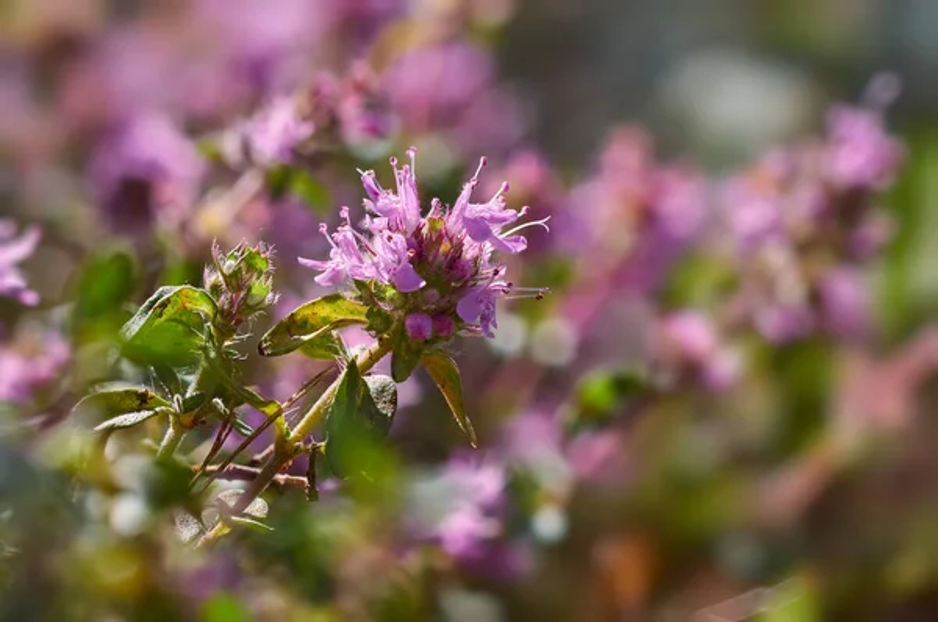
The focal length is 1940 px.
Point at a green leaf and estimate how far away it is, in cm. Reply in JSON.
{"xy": [358, 422], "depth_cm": 14.0}
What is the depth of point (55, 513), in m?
0.136
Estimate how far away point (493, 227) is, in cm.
14.8
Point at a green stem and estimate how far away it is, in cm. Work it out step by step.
Pixel: (296, 439)
Edge pixels: (202, 546), (383, 339)
Span in pixels = sqrt((383 - 202)^2 + (546 - 339)^2) = 275 px
Actual span ≈ 2.0 cm
Distance from the camera = focal length * actual span / span in pixels = 1940 * 2.0 / 275 = 14.1 cm
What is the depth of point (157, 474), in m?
0.130
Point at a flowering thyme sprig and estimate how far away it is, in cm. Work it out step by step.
Pixel: (429, 255)
Edge pixels: (300, 258), (544, 289)
Span in pixels = sqrt((544 - 300)^2 + (289 - 258)^2) = 246 px
Actual span ≈ 1.9 cm
Distance from the camera = focal length * actual span / span in pixels = 1940 * 1.9 / 246 = 15.0 cm
